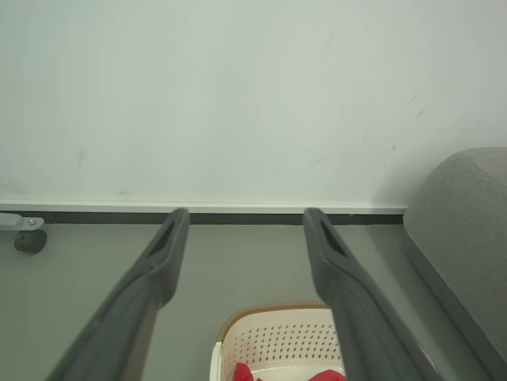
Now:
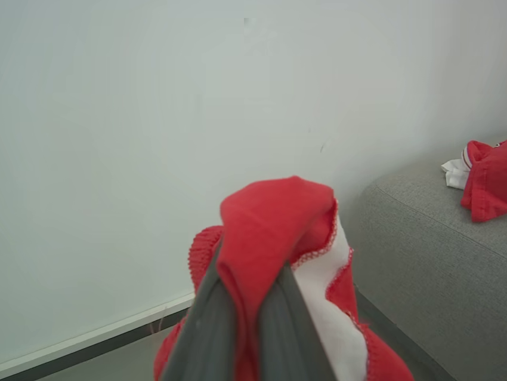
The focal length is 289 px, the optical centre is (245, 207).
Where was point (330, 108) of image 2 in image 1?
[440, 76]
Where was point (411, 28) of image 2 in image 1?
out of view
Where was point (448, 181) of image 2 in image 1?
out of view
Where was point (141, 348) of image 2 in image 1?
[226, 233]
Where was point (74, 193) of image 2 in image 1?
[220, 96]
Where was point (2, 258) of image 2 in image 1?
[162, 131]
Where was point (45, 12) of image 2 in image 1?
out of view
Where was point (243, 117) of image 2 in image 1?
[359, 67]
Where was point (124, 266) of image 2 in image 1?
[234, 164]
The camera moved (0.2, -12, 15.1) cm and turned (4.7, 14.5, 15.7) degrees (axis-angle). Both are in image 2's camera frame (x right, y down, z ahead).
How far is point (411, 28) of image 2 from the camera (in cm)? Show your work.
Match in image 1: out of view, so can't triangulate
Depth by eye ≈ 59.2 cm
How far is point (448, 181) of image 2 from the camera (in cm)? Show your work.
Match in image 1: out of view, so can't triangulate
Depth by eye ≈ 50.1 cm
